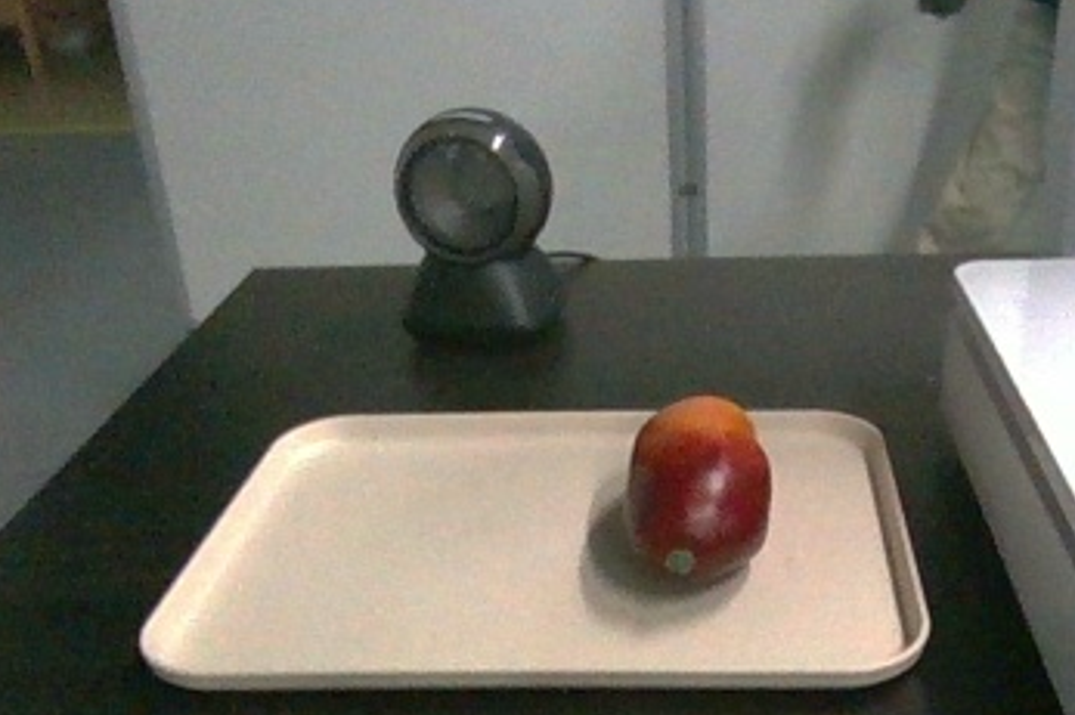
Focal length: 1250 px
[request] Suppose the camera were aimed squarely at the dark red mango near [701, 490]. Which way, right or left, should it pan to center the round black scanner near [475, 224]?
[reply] left
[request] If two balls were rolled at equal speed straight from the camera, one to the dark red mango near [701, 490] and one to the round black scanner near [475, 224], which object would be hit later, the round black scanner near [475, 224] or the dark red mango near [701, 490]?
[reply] the round black scanner
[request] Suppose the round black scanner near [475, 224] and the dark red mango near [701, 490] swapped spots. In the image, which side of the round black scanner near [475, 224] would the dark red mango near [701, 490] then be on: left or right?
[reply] left
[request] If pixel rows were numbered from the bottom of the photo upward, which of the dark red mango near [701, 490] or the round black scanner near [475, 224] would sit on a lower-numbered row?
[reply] the dark red mango
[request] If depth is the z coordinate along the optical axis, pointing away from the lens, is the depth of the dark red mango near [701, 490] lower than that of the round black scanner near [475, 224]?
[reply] yes
